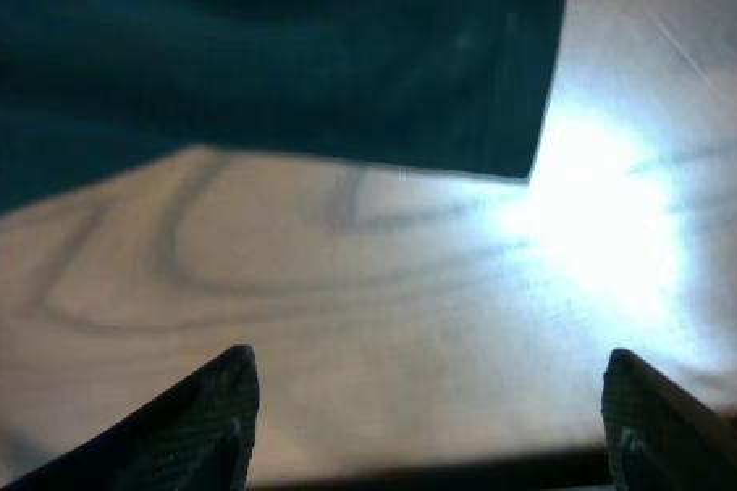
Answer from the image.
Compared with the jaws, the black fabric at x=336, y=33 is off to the left.
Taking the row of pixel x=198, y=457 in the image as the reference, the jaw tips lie above it.
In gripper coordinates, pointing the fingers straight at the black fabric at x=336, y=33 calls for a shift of 3.0 cm left and 5.0 cm up.
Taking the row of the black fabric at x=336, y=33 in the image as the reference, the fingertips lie below it.
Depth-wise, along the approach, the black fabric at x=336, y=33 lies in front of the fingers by 10.0 cm.
